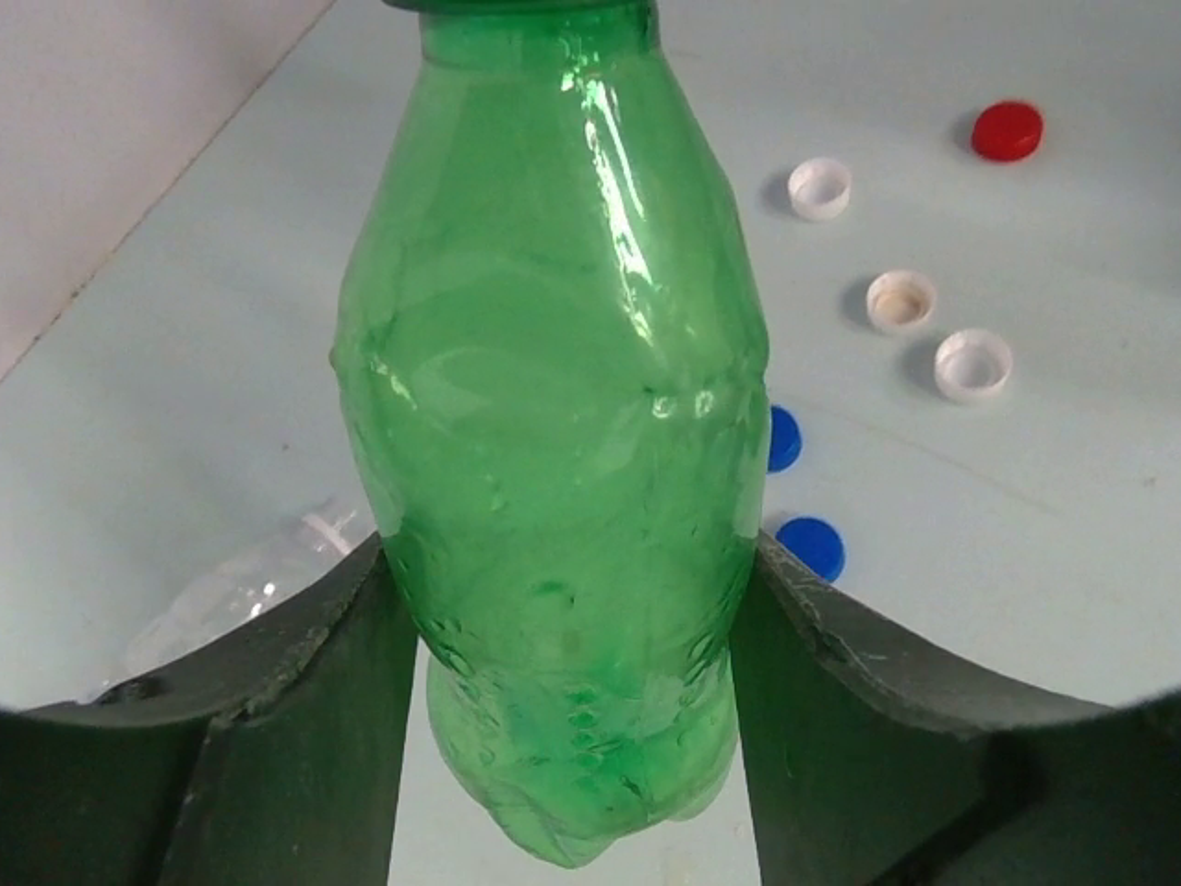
Operator: Cropping slivers off the image's upper edge, which object is lost sooner, the blue cap at (x=787, y=432) or the white bottle cap at (x=820, y=179)?
Robot: The white bottle cap
Operator: If the blue cap at (x=787, y=432) and the green bottle at (x=552, y=340) were lined up directly in front of the lens without changing how far each is from it, which would stay fully visible, the green bottle at (x=552, y=340) or the blue cap at (x=787, y=432)?
Robot: The green bottle
Operator: To shrink the gap between the green bottle at (x=552, y=340) and the white bottle cap at (x=820, y=179), which way in the picture should the green bottle at (x=552, y=340) be slid, right or left?
Robot: Right
Operator: A robot ignoring depth compares the image sizes of the white bottle cap at (x=820, y=179) and the green bottle at (x=552, y=340). Would it underestimate or overestimate the true size of the green bottle at (x=552, y=340) relative to the white bottle cap at (x=820, y=179)?
Robot: Overestimate
Operator: Once the picture is given a quarter turn to the right, is the blue cap at (x=787, y=432) positioned lower or higher than the green bottle at (x=552, y=340)?
Robot: Lower
